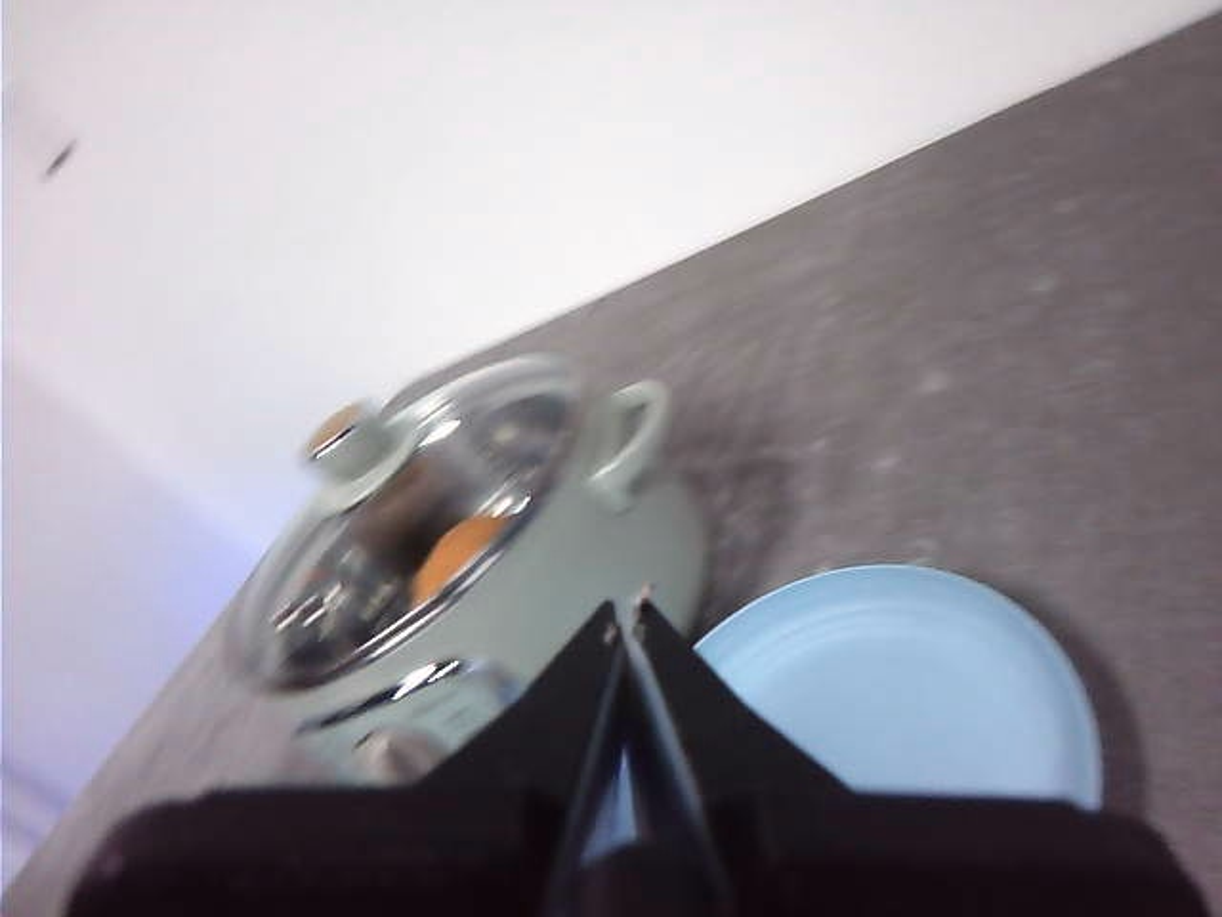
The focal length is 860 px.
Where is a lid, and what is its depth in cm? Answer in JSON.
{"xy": [434, 478], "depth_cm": 55.2}
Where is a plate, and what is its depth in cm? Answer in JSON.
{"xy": [905, 677], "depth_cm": 36.6}
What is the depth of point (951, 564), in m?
0.402
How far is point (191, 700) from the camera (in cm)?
79.6
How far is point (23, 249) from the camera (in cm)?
105.4
